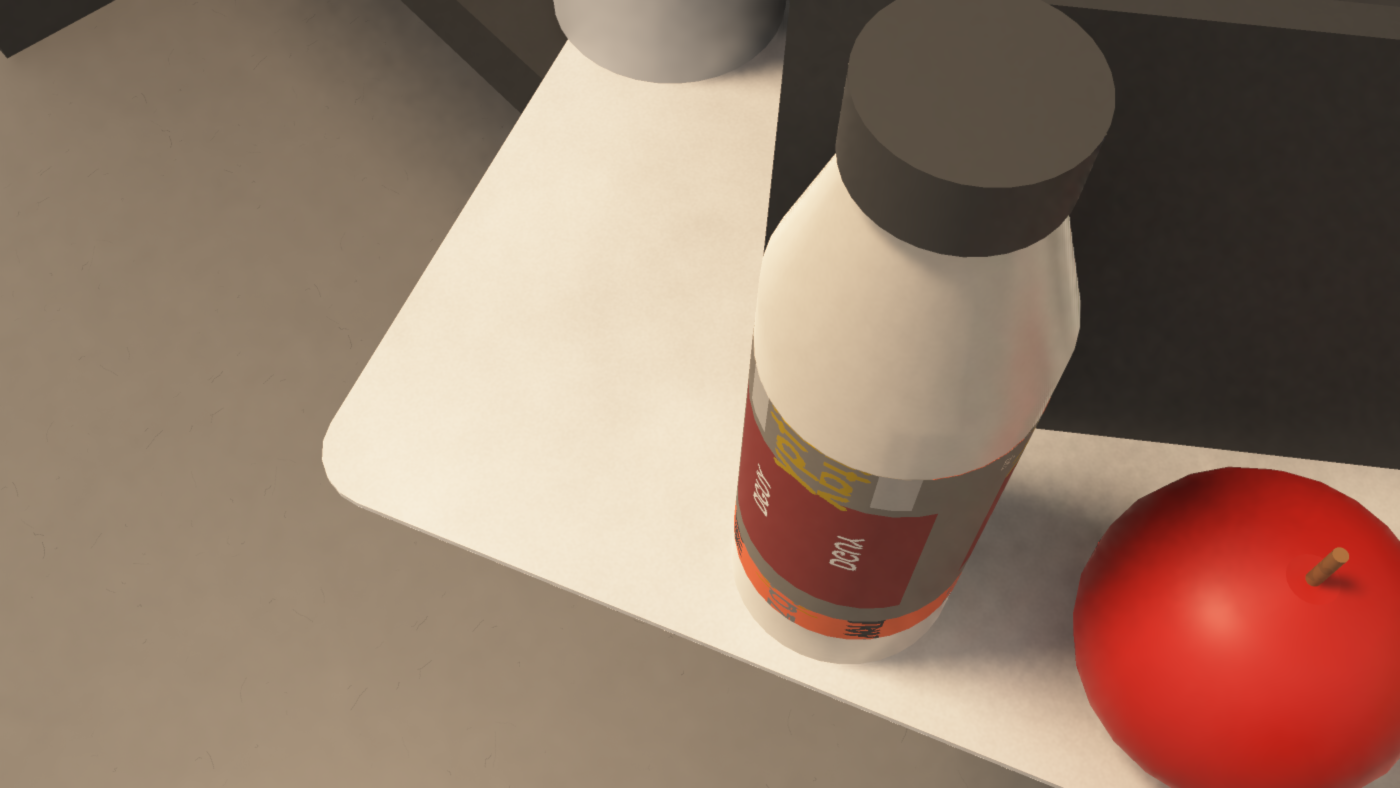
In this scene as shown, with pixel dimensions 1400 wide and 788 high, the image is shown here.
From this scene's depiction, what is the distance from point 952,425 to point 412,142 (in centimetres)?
107.0

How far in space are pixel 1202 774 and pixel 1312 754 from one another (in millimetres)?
18

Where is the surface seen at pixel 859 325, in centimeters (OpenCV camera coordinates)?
(2.0, -0.9, 17.1)

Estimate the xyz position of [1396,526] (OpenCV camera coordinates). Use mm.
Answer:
(144, 27, 281)

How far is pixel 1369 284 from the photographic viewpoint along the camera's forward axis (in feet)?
0.764

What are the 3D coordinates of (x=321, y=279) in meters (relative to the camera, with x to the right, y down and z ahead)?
(-0.311, -0.094, 1.114)

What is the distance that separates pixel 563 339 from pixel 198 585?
0.776 meters

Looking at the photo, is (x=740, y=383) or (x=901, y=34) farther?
(x=740, y=383)

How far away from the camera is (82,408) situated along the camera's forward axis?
1052 millimetres

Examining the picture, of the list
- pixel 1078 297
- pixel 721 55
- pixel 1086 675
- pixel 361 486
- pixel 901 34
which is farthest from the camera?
pixel 721 55

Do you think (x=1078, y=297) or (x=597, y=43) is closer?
(x=1078, y=297)

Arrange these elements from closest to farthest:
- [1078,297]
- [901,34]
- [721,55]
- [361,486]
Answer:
[901,34] → [1078,297] → [361,486] → [721,55]

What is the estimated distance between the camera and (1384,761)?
0.219 meters

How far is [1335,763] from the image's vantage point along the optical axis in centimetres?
21.5

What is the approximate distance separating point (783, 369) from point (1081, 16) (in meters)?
0.064

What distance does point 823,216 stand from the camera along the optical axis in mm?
171

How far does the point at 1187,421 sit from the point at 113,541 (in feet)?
2.954

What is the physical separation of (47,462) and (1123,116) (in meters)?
1.001

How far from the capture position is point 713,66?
13.12 inches

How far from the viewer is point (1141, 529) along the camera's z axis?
0.764ft

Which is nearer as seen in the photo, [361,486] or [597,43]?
[361,486]

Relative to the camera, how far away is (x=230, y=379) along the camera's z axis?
1.067 m

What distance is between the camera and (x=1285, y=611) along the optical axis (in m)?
0.214
